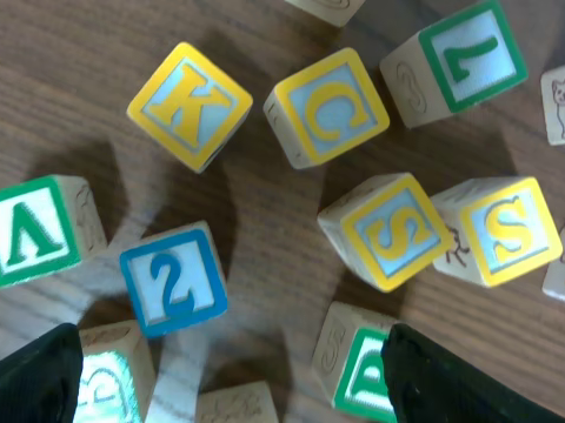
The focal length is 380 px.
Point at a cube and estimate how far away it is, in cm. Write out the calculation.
Position in the image: (458, 64)
Endpoints: (434, 24), (471, 105)
Size in the image = √((471 - 434)² + (105 - 24)²) = 89 px
True size ≈ 2.9 cm
Distance = focal length × true size / size in the image = 380 × 2.9 / 89 = 12.4 cm
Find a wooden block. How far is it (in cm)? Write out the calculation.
Position in the image: (37, 225)
Endpoints: (24, 184), (51, 272)
Size in the image = √((51 - 24)² + (272 - 184)²) = 92 px
True size ≈ 3.0 cm
Distance = focal length × true size / size in the image = 380 × 3.0 / 92 = 12.4 cm
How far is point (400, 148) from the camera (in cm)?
15.5
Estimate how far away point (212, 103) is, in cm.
12.1
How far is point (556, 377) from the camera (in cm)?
16.4
